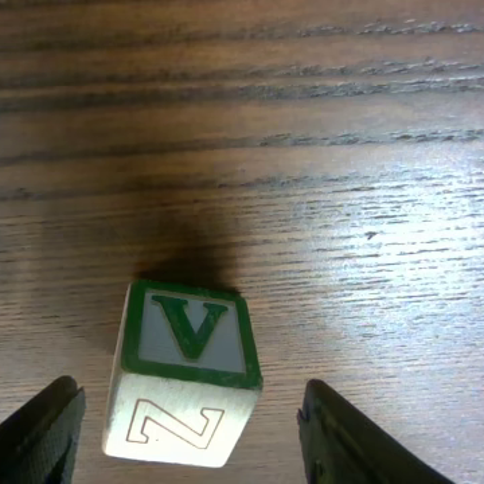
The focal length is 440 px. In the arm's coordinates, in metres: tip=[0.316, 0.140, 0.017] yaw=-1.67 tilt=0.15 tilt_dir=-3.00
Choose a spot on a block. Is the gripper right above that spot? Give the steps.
Block: pixel (184, 390)
Where the gripper would land: (187, 400)
Offset right in the image ≈ 0.000 m
Offset up in the image ≈ 0.007 m
Image right, in the arm's axes = (cos(yaw), sin(yaw)) = (cos(-1.67), sin(-1.67)) = (-0.099, -0.995)
Image up, in the arm's axes = (-sin(yaw), cos(yaw)) = (0.995, -0.099)
Move = offset right × image right + offset up × image up = 0.000 × (-0.099, -0.995) + 0.007 × (0.995, -0.099) = (0.007, -0.001) m
Target = tip + move = (0.316, 0.140) + (0.007, -0.001) = (0.323, 0.139) m
Length of the move = √(0.007² + (-0.001)²) = 0.007 m
Lined up (within 0.02 m)? 0.007 < 0.02, so yes
